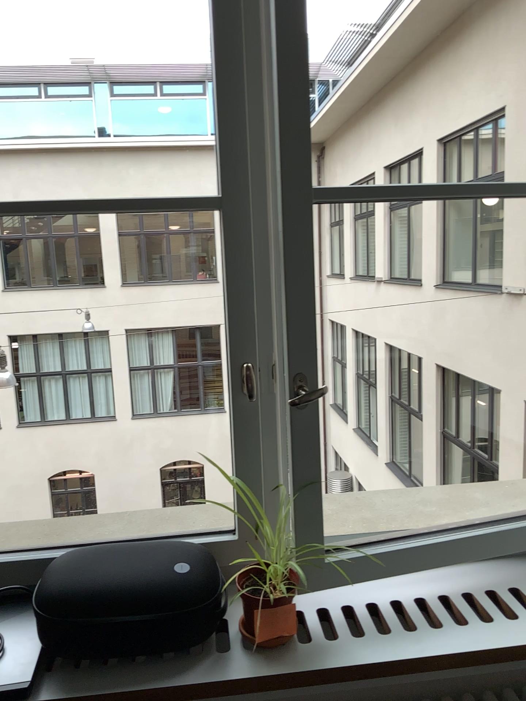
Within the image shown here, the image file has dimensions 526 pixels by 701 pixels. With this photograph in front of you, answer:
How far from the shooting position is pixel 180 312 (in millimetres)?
2359

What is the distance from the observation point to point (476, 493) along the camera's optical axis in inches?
64.7

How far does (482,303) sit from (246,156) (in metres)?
1.30

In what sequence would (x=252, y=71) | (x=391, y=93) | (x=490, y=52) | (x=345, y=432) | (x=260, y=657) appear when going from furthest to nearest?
(x=391, y=93) → (x=345, y=432) → (x=490, y=52) → (x=252, y=71) → (x=260, y=657)

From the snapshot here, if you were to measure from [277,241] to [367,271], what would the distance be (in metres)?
2.42

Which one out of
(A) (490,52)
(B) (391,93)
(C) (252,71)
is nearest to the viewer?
(C) (252,71)

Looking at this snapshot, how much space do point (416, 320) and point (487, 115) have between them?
1178 millimetres

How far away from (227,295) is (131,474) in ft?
5.49

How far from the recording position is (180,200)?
46.3 inches

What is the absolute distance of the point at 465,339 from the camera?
2234mm

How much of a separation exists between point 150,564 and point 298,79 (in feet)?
2.94

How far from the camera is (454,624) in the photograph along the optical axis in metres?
1.09

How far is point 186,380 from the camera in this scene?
8.79 ft

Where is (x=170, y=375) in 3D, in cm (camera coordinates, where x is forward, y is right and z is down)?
(265, -42, 15)

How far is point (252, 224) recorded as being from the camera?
1154 mm

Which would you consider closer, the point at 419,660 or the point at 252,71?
the point at 419,660

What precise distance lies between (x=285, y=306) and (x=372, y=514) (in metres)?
0.71

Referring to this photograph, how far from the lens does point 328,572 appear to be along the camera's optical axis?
3.77ft

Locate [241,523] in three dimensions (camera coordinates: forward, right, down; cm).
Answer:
(119, -4, 37)

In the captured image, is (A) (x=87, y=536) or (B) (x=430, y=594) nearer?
(B) (x=430, y=594)

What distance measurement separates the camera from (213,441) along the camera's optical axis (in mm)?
2691

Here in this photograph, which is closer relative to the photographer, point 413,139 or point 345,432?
point 345,432

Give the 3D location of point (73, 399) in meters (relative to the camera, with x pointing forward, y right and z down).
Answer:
(3.65, -1.18, 0.36)
